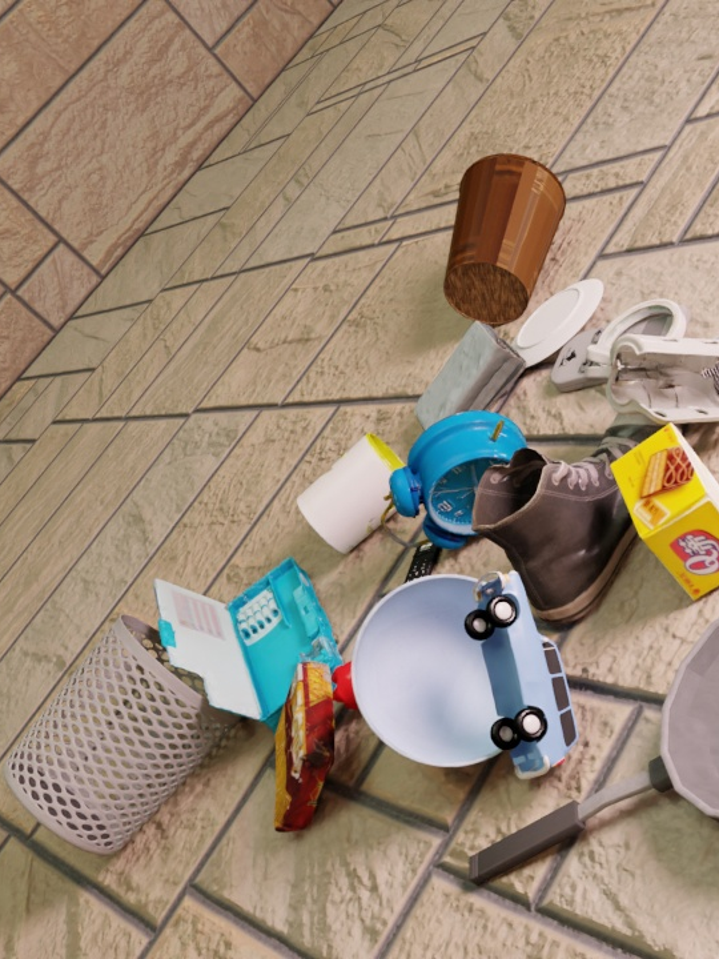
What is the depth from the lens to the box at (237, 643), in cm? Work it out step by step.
Edges: (159, 642), (337, 642)
Actual span parallel to the image plane ≈ 17.8 cm
Span in the image = 337 - 159 = 178 px
Focal length ≈ 1220 px
Depth = focal length * actual span / span in the image = 1220 * 17.8 / 178 = 122.0 cm
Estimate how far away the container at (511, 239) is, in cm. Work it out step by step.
Edges: (525, 156), (470, 319)
Actual span parallel to the image plane ≈ 20.3 cm
Span in the image = sqrt((525 - 470)^2 + (319 - 156)^2) = 172 px
Depth = focal length * actual span / span in the image = 1220 * 20.3 / 172 = 144.0 cm
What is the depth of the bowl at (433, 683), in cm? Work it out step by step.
Edges: (438, 573), (438, 768)
Actual span parallel to the image plane ≈ 15.4 cm
Span in the image = 768 - 573 = 195 px
Depth = focal length * actual span / span in the image = 1220 * 15.4 / 195 = 96.3 cm
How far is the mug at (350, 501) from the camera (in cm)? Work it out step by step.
Edges: (315, 532), (397, 455)
Actual span parallel to the image plane ≈ 11.9 cm
Span in the image = sqrt((397 - 315)^2 + (532 - 455)^2) = 112 px
Depth = focal length * actual span / span in the image = 1220 * 11.9 / 112 = 129.6 cm
